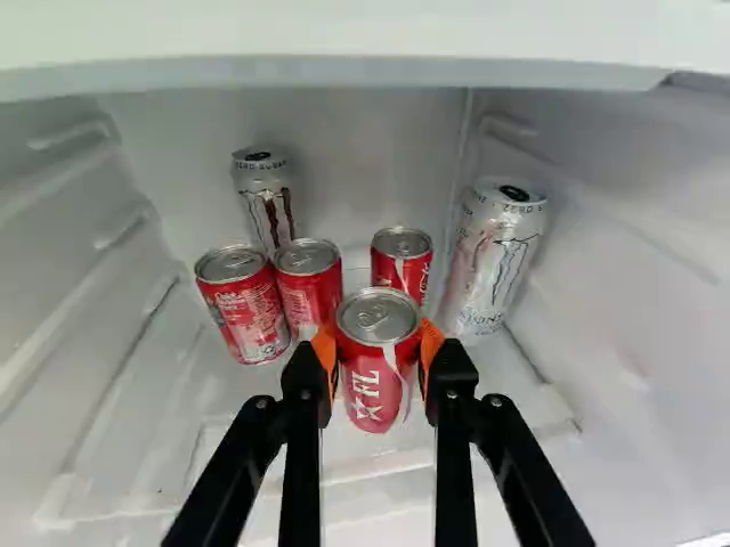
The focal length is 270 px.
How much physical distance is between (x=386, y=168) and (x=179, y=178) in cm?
23.4

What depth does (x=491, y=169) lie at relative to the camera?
11.58 inches

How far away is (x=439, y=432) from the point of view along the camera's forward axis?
0.109m

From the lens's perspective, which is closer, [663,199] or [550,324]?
[663,199]

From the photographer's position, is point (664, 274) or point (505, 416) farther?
point (664, 274)

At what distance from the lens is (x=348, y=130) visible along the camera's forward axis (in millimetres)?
301

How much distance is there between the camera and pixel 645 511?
0.170 meters

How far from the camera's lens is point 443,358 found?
5.69 inches

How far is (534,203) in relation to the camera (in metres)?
0.192

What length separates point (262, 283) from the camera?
8.51 inches

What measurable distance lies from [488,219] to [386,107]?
18.6 cm

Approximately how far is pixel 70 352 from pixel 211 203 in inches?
7.68

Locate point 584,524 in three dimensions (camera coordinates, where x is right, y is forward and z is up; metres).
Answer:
(0.061, 0.077, -0.071)

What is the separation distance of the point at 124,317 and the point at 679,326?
16.77 inches

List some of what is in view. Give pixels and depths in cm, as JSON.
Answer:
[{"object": "wall", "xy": [605, 274], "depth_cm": 18.3}, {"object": "red can", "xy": [376, 392], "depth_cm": 17.0}]

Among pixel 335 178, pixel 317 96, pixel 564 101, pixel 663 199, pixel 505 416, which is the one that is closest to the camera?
pixel 505 416

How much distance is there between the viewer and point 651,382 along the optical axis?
6.35 inches

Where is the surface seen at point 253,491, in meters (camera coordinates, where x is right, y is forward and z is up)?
(-0.049, 0.108, -0.083)
